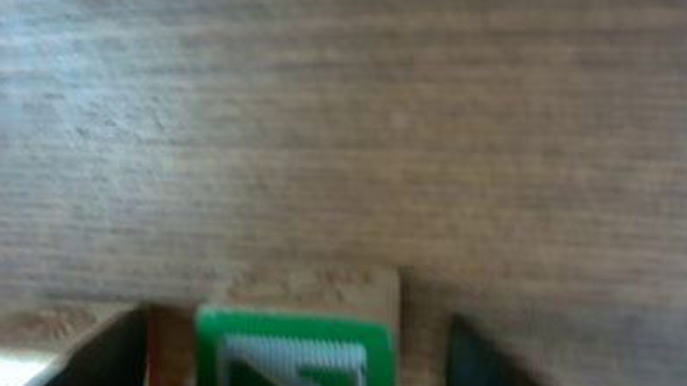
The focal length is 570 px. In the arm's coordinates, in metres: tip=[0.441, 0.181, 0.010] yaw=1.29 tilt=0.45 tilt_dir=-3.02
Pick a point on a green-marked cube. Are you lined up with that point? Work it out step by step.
Green-marked cube: at (298, 325)
Spot straight below the gripper: (294, 339)
Offset right in the image ≈ 0.003 m
Offset up in the image ≈ 0.007 m
Image right, in the arm's axes = (cos(yaw), sin(yaw)) = (cos(1.29), sin(1.29)) = (0.277, 0.961)
Image up, in the arm's axes = (-sin(yaw), cos(yaw)) = (-0.961, 0.277)
Move = offset right × image right + offset up × image up = 0.003 × (0.277, 0.961) + 0.007 × (-0.961, 0.277) = (-0.006, 0.005) m
New position = tip + move = (0.441, 0.181) + (-0.006, 0.005) = (0.435, 0.186) m
Distance to move = √((-0.006)² + 0.005²) = 0.008 m
Lined up (within 0.02 m)? 0.008 < 0.02, so yes
